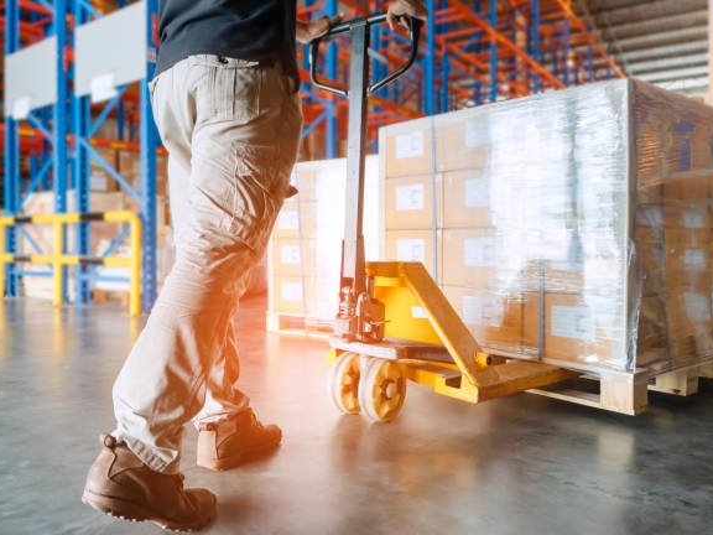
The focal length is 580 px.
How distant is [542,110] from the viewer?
97.6 inches

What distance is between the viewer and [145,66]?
5.88 meters

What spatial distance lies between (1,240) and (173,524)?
7.45 metres

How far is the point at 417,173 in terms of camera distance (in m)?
2.94

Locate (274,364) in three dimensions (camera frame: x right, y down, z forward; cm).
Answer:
(-47, 55, 331)

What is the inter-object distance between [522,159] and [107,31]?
5.48 m

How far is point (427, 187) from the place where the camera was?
9.52 ft

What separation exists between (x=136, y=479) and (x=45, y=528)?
32 cm

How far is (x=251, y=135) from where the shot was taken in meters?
1.43

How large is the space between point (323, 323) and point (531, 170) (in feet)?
6.71

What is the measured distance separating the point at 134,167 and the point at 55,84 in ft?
9.07

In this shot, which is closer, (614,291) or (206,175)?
(206,175)

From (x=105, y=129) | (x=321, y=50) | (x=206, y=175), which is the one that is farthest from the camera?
(x=105, y=129)

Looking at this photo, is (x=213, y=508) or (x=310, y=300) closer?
(x=213, y=508)

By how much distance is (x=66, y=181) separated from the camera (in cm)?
703

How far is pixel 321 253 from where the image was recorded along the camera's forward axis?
402cm

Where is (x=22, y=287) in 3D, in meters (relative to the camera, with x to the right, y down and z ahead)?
(-4.75, 0.29, 8.25)

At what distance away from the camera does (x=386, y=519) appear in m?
1.45

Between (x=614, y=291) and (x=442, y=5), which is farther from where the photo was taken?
(x=442, y=5)

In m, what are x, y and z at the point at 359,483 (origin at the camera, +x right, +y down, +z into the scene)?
(0.01, 0.62, 1.68)

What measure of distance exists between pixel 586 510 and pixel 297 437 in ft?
3.24

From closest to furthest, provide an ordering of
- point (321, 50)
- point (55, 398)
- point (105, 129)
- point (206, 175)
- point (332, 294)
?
point (206, 175) < point (55, 398) < point (332, 294) < point (321, 50) < point (105, 129)

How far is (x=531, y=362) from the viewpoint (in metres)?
2.52
